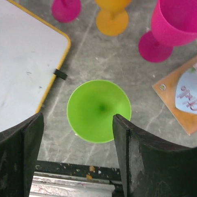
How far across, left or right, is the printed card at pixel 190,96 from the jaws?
Looks like 227 millimetres right.
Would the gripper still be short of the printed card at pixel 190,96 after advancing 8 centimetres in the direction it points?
Yes
